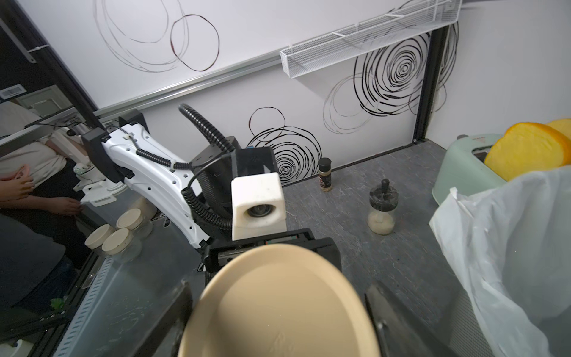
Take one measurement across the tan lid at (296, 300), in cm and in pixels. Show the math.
True size ≈ 6.4 cm
Edges: (199, 300), (360, 300)
Apparent size = 360 − 199 = 161 px
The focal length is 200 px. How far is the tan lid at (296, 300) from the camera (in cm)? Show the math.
Distance = focal length × true size / apparent size = 200 × 6.4 / 161 = 8.0 cm
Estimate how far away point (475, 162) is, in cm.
40.1
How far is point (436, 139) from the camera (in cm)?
74.5
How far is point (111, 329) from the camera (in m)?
0.51
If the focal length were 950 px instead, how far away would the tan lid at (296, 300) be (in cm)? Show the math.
Distance = focal length × true size / apparent size = 950 × 6.4 / 161 = 37.8 cm
